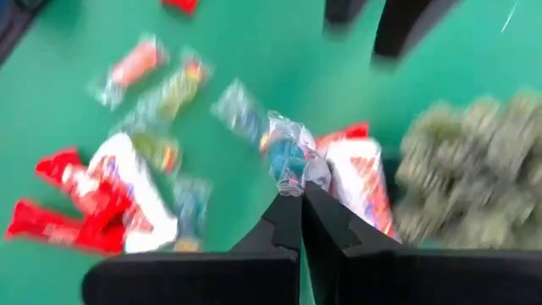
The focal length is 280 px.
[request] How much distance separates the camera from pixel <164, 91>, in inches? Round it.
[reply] 10 in
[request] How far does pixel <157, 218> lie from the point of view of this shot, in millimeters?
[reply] 231 mm
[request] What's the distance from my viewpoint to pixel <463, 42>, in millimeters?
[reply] 328 mm
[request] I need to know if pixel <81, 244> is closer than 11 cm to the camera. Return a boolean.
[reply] False
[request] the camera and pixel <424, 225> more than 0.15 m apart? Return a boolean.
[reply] True
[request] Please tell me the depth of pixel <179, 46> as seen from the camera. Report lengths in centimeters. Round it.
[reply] 27 cm
